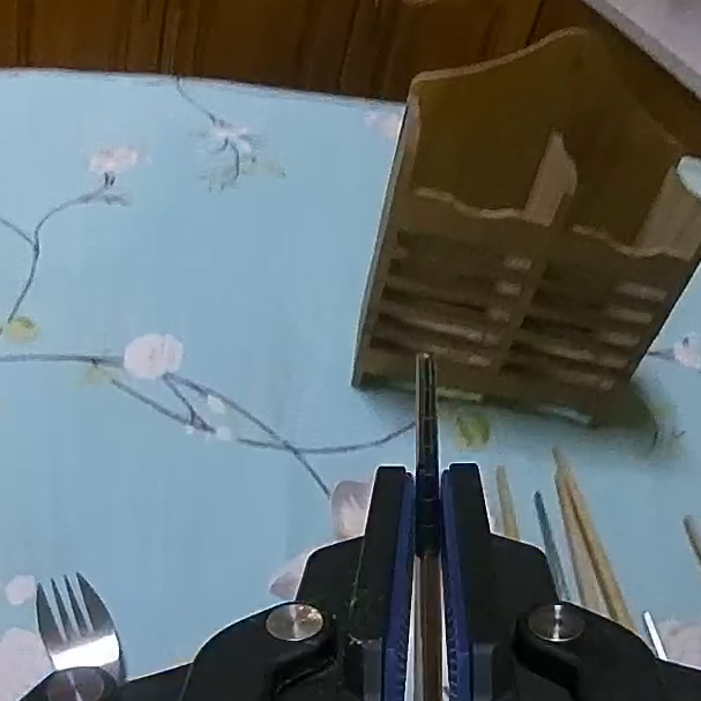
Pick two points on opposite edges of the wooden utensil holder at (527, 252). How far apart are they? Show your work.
True size ≈ 19.4 cm
Edges: (511, 406), (583, 27)
Size in the image = sqrt((583 - 511)^2 + (406 - 27)^2) = 386 px
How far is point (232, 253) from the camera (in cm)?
41.3
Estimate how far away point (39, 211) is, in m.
0.397
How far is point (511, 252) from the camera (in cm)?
31.0
